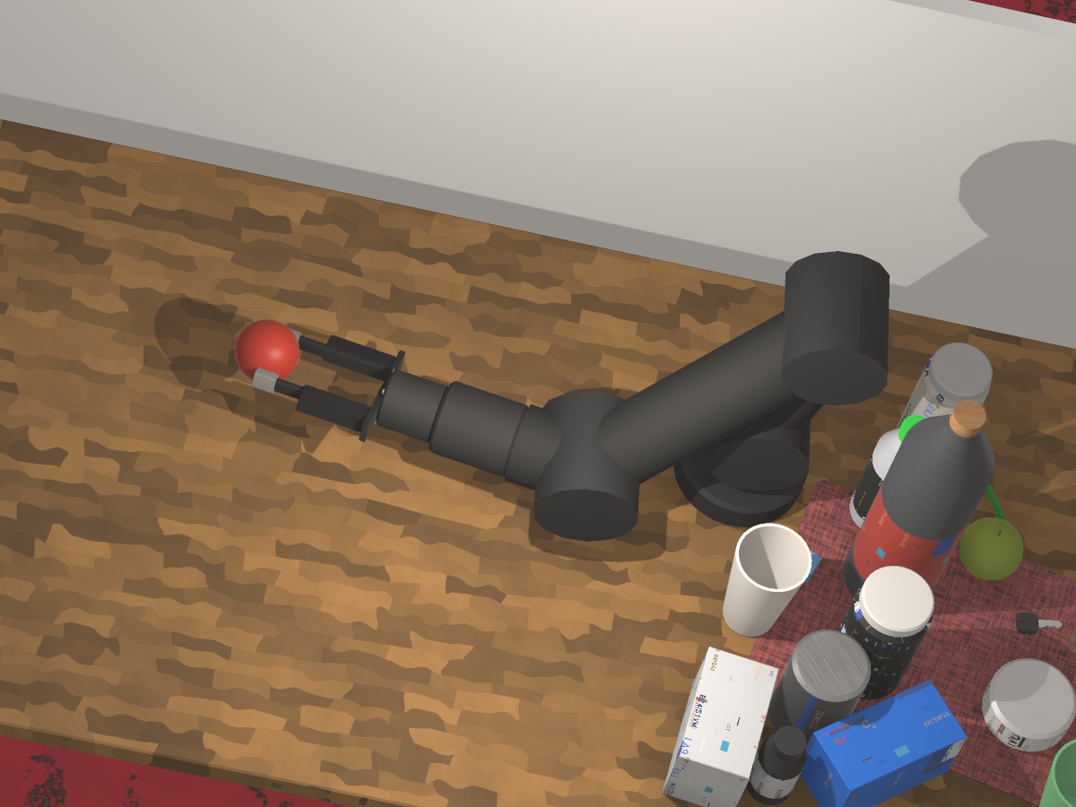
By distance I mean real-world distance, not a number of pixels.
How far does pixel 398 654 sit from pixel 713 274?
0.55m

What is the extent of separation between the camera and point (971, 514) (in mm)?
3942

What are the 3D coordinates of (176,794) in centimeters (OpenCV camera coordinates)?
(-41.1, 44.4, 486.3)

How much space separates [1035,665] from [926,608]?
0.17 metres

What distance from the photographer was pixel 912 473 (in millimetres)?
3890

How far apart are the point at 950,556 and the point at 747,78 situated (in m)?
0.51

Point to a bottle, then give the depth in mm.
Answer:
[777, 766], 3904 mm

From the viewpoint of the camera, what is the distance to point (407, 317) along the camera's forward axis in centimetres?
416.6

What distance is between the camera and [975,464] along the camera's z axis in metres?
3.87

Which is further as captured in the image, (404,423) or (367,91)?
(367,91)

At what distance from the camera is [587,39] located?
4.12m

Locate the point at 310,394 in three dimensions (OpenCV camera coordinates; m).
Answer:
(-0.211, -0.008, 3.966)

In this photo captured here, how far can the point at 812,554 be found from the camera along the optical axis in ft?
13.40

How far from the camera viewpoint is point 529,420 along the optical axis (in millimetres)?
3965

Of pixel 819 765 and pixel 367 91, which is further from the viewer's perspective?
pixel 367 91

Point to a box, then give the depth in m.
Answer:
[883,750], 3.923 m

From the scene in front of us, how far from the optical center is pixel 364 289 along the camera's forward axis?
4.17 meters

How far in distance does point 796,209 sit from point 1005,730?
23.89 inches
